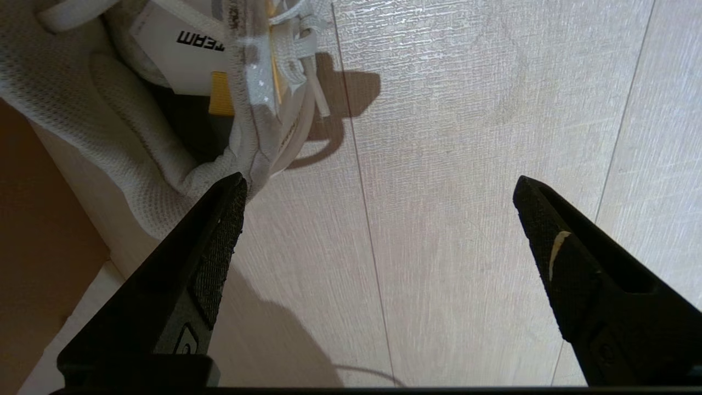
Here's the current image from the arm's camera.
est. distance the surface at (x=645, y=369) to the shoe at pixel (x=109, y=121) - 0.154 m
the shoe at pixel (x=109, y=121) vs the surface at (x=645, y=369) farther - The shoe at pixel (x=109, y=121)
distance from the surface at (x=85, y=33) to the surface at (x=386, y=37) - 0.150 m
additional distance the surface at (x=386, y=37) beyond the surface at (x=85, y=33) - 0.100 m
